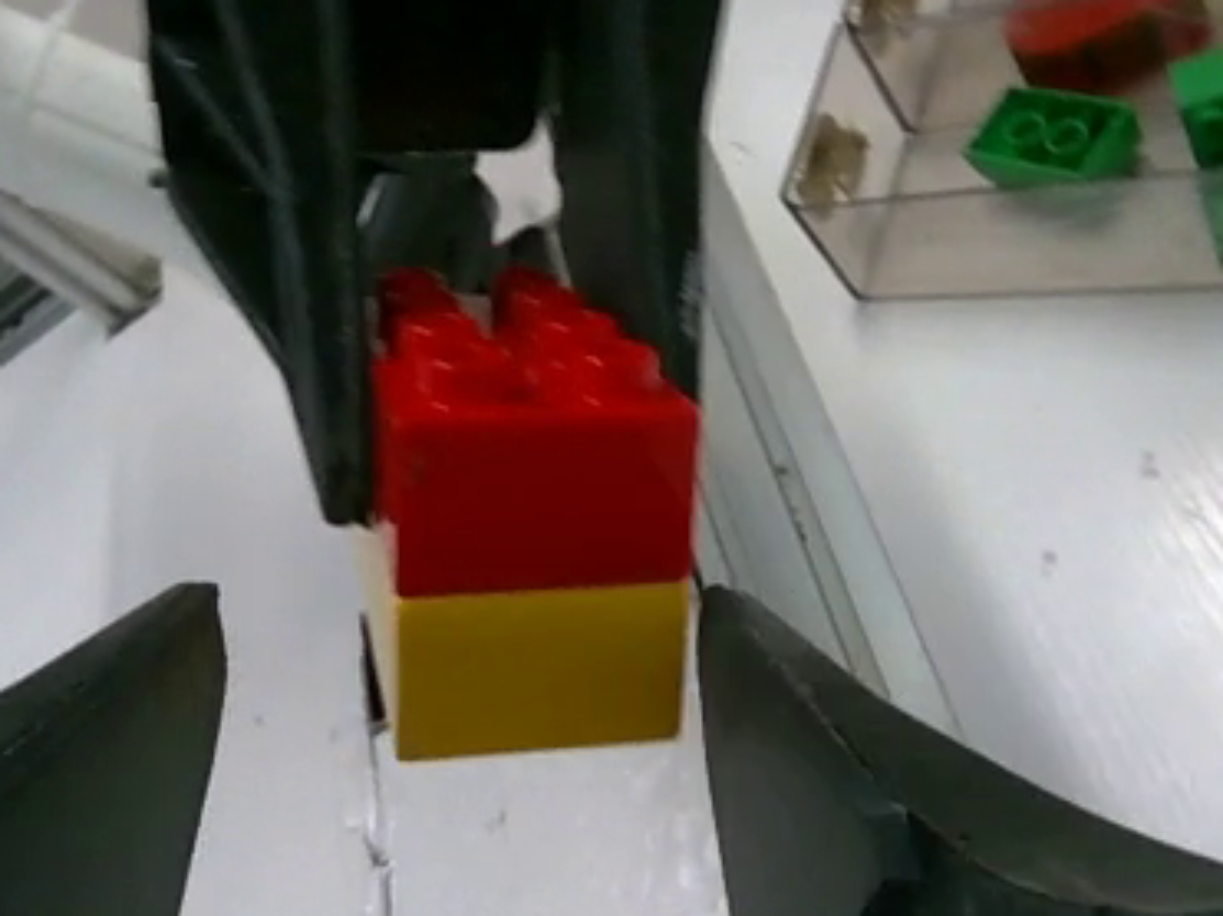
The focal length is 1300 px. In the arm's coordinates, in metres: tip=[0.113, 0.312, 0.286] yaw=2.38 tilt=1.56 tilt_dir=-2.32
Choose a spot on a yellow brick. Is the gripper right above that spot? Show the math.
Yellow brick: pixel (538, 667)
Where the gripper would land: (455, 615)
Offset right in the image ≈ 0.010 m
Offset up in the image ≈ -0.009 m
Image right, in the arm's axes = (cos(yaw), sin(yaw)) = (cos(2.38), sin(2.38)) = (-0.724, 0.690)
Image up, in the arm's axes = (-sin(yaw), cos(yaw)) = (-0.690, -0.724)
Move = offset right · image right + offset up · image up = 0.010 · (-0.724, 0.690) + (-0.009) · (-0.690, -0.724) = (-0.001, 0.013) m
New position = tip + move = (0.113, 0.312) + (-0.001, 0.013) = (0.112, 0.325) m
Distance to move = √((-0.001)² + 0.013²) = 0.013 m
Lined up (within 0.02 m)? 0.013 < 0.02, so yes
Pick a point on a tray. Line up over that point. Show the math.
Tray: pixel (977, 235)
Where the gripper would land: (455, 615)
Offset right in the image ≈ 0.041 m
Offset up in the image ≈ 0.242 m
Image right, in the arm's axes = (cos(yaw), sin(yaw)) = (cos(2.38), sin(2.38)) = (-0.724, 0.690)
Image up, in the arm's axes = (-sin(yaw), cos(yaw)) = (-0.690, -0.724)
Move = offset right · image right + offset up · image up = 0.041 · (-0.724, 0.690) + 0.242 · (-0.690, -0.724) = (-0.197, -0.147) m
New position = tip + move = (0.113, 0.312) + (-0.197, -0.147) = (-0.084, 0.165) m
Distance to move = √((-0.197)² + (-0.147)²) = 0.246 m
Lined up before the move (within 0.02 m)? 0.246 ≥ 0.02, so no
